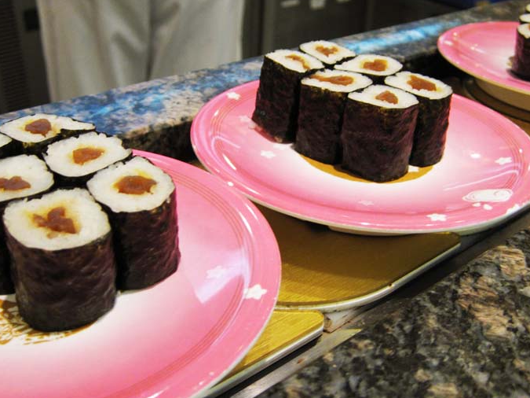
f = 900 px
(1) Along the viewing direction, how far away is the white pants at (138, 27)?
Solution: Roughly 187.1 centimeters
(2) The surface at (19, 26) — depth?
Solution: Roughly 194.5 centimeters
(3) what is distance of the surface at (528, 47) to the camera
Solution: Roughly 113.3 centimeters
